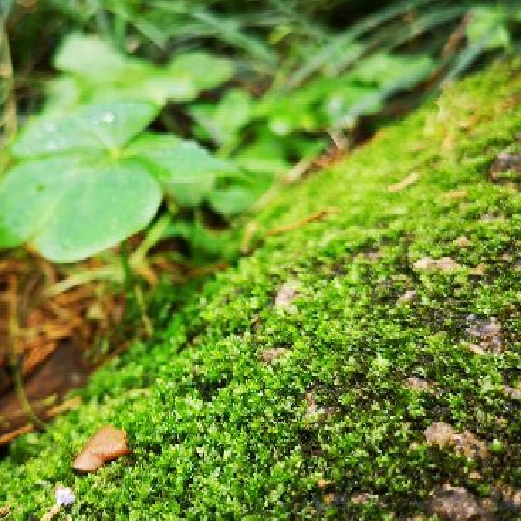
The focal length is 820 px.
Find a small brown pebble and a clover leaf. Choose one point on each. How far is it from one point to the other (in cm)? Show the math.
Small brown pebble: pixel (102, 449), depth ≈ 14.3 cm
Clover leaf: pixel (92, 178), depth ≈ 16.9 cm
Difference in the image plane ≈ 5.0 cm
Depth difference = 16.9 - 14.3 = 2.6 cm
Total distance = √(difference in the image plane² + depth difference²) = √(5.0² + 2.6²) = 5.6 cm
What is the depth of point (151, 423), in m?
0.142
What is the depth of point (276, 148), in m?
0.230
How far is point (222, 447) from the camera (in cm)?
13.4
